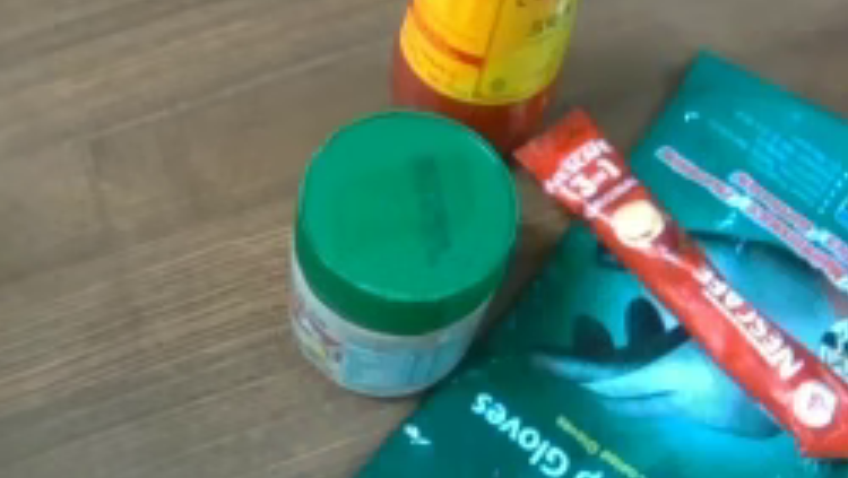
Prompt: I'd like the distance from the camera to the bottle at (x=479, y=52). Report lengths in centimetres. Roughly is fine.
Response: 37 cm

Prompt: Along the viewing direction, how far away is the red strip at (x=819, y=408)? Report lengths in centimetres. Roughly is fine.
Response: 37 cm

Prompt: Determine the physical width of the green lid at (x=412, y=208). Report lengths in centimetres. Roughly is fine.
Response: 6 cm

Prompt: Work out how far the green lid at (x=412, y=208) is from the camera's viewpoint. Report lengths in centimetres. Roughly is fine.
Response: 33 cm

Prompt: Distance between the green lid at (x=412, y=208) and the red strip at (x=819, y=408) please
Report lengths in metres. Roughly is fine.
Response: 0.16 m

